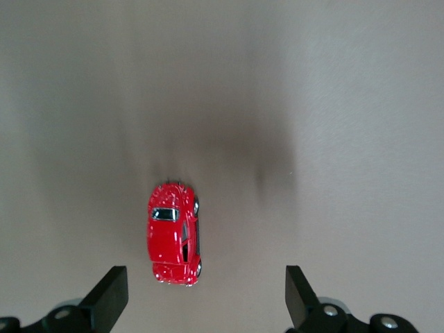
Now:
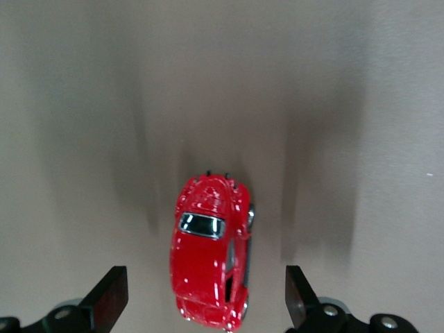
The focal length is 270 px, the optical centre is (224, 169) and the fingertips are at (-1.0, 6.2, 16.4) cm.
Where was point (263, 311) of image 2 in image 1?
[212, 271]
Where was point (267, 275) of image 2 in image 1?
[212, 244]
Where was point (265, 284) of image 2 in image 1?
[211, 250]
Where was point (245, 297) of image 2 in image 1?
[198, 261]
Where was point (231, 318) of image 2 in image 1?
[189, 274]
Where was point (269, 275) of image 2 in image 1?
[213, 243]
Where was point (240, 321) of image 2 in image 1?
[196, 277]
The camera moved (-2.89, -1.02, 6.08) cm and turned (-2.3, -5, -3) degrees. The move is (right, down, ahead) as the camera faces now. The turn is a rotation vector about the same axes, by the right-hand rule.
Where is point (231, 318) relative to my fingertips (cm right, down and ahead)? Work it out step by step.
Match in image 1: (189, 274)
Lens distortion: small
Corrected for the turn = (189, 274) rotated by (2.3, 5, 3) degrees = (208, 260)
Parallax in y = 260 - 318 = -58 px
Pixels from centre = 260 - 169 = 91 px
Depth = (focal length * move down - pixels from centre * move ahead) / parallax = (270 * (-1.02) - 91 * 6.08) / (-58) = (-275.4 - 553.28) / (-58) = -828.68 / (-58) = 14.3 cm
Right of the camera = (x - centre x) * depth / focal length = (231 - 224) * 14.3 / 270 = 0.4 cm
Down from the camera = (y - centre y) * depth / focal length = (318 - 169) * 14.3 / 270 = 7.9 cm
Offset = (right, down, depth) - fingertips = (0.4, 7.9, 14.3) - (-1.0, 6.2, 16.4) = (1.4, 1.7, -2.1) cm
Between the fingers? maybe
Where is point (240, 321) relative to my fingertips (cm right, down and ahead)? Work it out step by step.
Match in image 1: (196, 277)
Lens distortion: small
Corrected for the turn = (196, 277) rotated by (2.3, 5, 3) degrees = (215, 263)
Parallax in y = 263 - 321 = -58 px
Pixels from centre = 263 - 169 = 94 px
Depth = (focal length * move down - pixels from centre * move ahead) / parallax = (270 * (-1.02) - 94 * 6.08) / (-58) = (-275.4 - 571.52) / (-58) = -846.92 / (-58) = 14.6 cm
Right of the camera = (x - centre x) * depth / focal length = (240 - 224) * 14.6 / 270 = 0.9 cm
Down from the camera = (y - centre y) * depth / focal length = (321 - 169) * 14.6 / 270 = 8.2 cm
Offset = (right, down, depth) - fingertips = (0.9, 8.2, 14.6) - (-1.0, 6.2, 16.4) = (1.9, 2.0, -1.8) cm
Between the fingers? no
